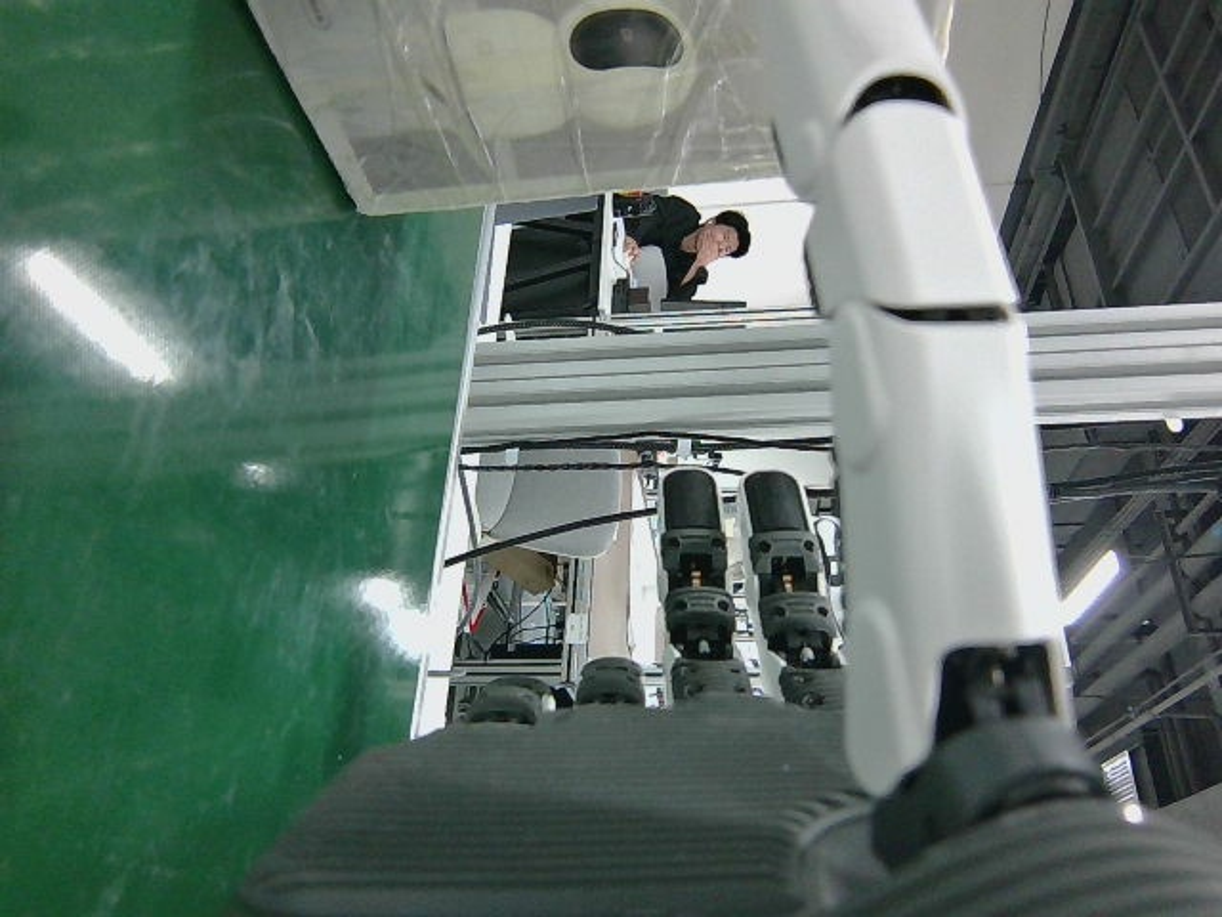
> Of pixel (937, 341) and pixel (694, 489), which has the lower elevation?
Pixel (694, 489).
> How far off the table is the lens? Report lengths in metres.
0.100 m.
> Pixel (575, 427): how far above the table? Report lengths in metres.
0.017 m.
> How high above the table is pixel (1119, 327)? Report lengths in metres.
0.321 m.
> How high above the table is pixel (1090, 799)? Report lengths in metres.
0.130 m.
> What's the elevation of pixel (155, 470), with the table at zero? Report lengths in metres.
0.000 m.
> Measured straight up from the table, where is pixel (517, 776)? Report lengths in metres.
0.076 m.
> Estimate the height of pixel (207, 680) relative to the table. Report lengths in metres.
0.000 m.
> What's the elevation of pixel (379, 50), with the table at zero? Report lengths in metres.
0.027 m.
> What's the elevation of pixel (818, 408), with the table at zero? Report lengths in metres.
0.157 m.
